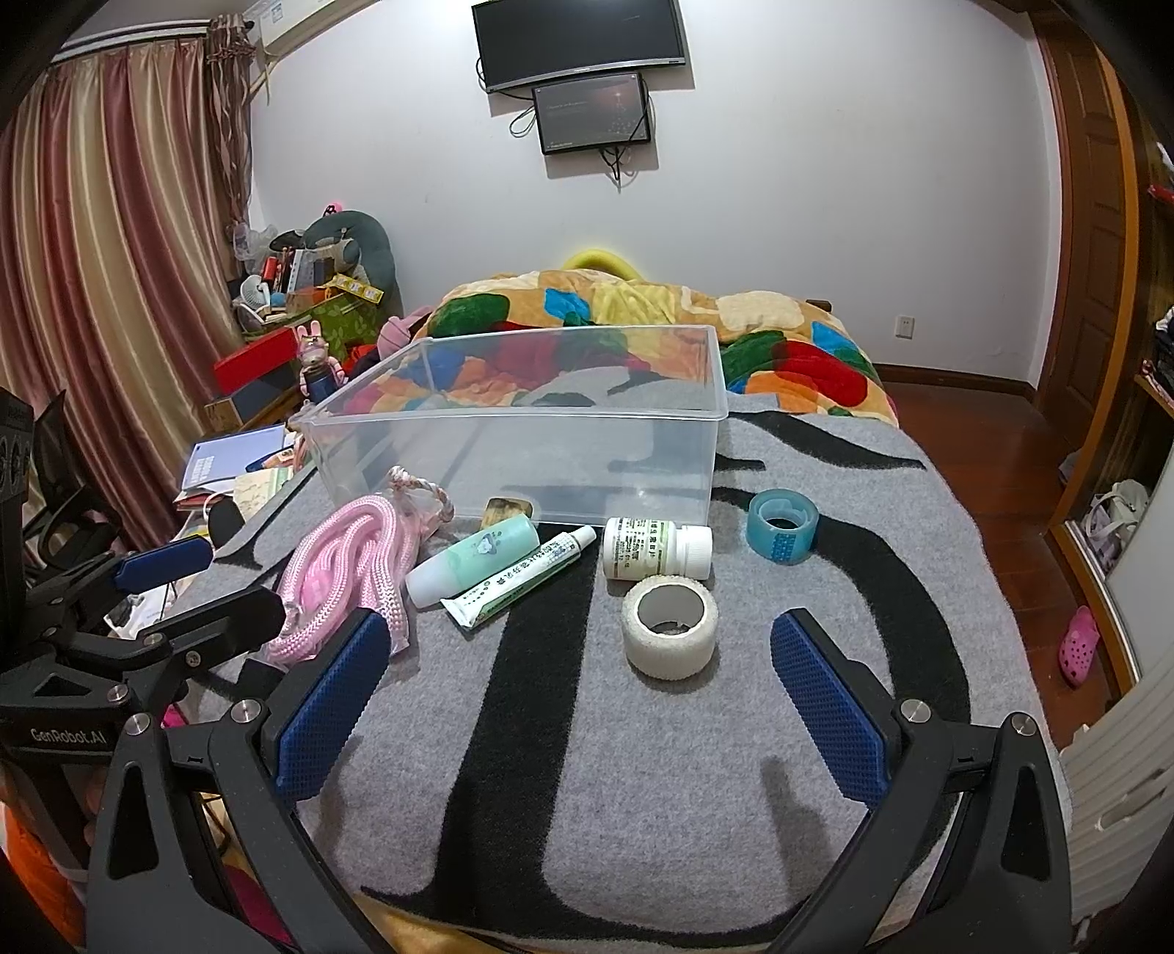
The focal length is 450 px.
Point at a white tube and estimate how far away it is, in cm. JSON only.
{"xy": [520, 577], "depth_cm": 21.1}
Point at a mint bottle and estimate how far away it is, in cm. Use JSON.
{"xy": [474, 561], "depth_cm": 21.5}
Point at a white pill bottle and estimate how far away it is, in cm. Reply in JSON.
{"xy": [657, 547], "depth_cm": 19.9}
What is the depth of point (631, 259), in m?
1.597
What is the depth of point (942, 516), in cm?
21.2
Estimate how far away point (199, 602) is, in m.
0.227
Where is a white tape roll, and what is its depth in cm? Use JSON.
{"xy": [668, 623], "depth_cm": 19.1}
